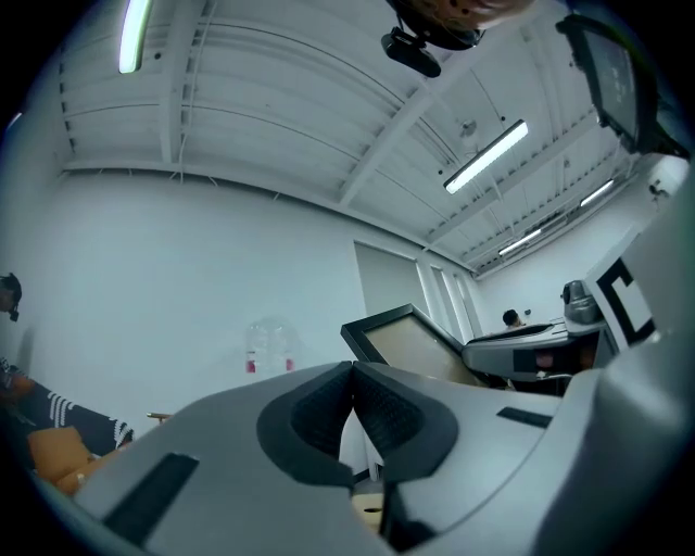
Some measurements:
more distant of the spot at pixel <384, 256> / the spot at pixel <456, 245>:
spot at pixel <456, 245>
more distant of the spot at pixel <244, 297> / the spot at pixel <391, 269>:
spot at pixel <391, 269>
more distant of the spot at pixel <446, 310> / the spot at pixel <333, 159>:
spot at pixel <446, 310>
depth at the spot at pixel <431, 312> (meters):
2.6
direct distance the spot at pixel <456, 245>–the spot at pixel <244, 297> (meters):
4.1
estimated 3D distance, the spot at pixel <391, 269> to the spot at pixel <446, 310> (meters):
1.5
